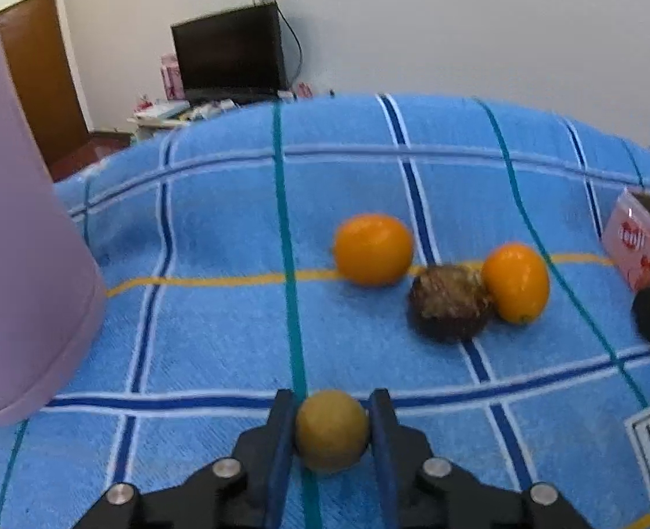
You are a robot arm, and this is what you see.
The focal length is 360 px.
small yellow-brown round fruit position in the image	(331, 438)
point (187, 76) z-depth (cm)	173
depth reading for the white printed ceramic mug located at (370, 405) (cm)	not in frame
